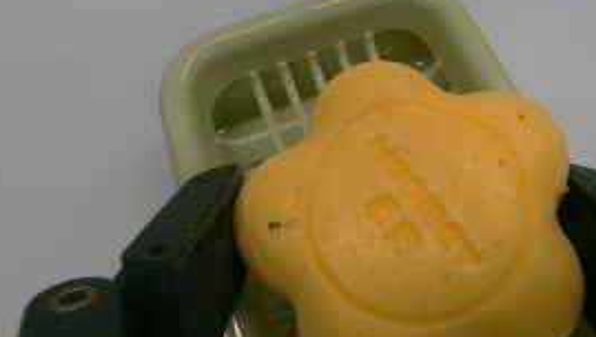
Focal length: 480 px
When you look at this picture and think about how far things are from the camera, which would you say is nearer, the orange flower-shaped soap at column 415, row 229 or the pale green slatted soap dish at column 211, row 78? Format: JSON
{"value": "orange flower-shaped soap"}
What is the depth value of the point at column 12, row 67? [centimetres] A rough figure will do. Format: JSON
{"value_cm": 17}
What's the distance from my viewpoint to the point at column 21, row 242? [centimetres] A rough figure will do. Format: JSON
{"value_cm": 15}
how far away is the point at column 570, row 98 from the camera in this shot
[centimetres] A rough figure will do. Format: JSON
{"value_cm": 14}
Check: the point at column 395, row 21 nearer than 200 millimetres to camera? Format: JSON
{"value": true}
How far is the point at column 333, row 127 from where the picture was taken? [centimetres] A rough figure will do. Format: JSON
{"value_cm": 8}
